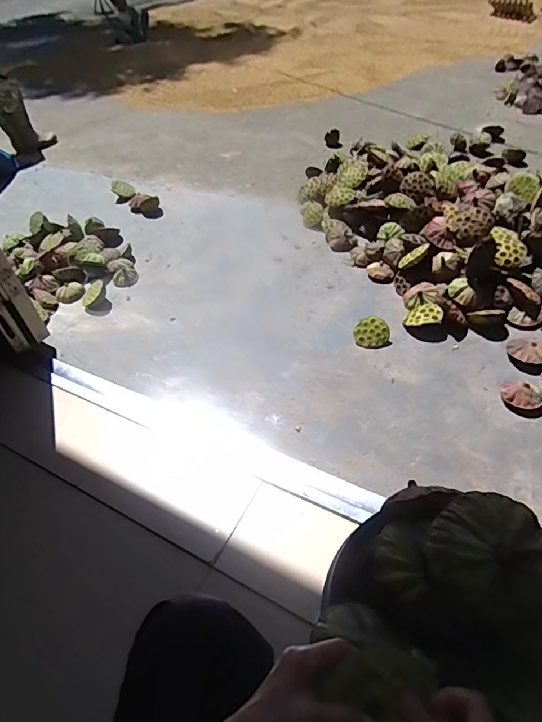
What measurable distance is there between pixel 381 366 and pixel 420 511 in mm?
765

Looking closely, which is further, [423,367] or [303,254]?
[303,254]

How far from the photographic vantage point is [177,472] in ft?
3.365

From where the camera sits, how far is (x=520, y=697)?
0.414m

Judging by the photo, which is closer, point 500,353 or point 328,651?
point 328,651

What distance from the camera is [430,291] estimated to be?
1379mm

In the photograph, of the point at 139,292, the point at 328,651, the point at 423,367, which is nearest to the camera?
the point at 328,651

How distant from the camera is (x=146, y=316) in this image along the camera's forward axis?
1480 millimetres

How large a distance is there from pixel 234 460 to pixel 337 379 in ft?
1.244

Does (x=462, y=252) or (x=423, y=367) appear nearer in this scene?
(x=423, y=367)

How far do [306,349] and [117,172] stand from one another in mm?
1850

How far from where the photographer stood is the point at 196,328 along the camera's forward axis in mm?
1401

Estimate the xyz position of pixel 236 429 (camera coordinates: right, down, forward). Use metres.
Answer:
(-0.088, 0.175, 1.100)

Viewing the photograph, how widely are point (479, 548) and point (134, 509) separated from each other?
27.71 inches

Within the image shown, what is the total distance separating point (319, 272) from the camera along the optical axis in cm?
156.9

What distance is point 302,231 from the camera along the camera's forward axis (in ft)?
5.814

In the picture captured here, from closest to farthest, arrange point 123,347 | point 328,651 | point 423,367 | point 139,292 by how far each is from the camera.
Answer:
point 328,651, point 423,367, point 123,347, point 139,292

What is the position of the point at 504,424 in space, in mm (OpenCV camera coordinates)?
(574, 157, 1067)

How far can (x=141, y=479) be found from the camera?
1.033m

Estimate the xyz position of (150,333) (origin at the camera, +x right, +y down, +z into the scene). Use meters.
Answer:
(-0.396, -0.092, 1.427)

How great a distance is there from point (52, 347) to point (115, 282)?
36.3cm

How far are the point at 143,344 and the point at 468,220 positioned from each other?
1140 millimetres

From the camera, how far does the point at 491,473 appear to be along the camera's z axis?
38.49 inches
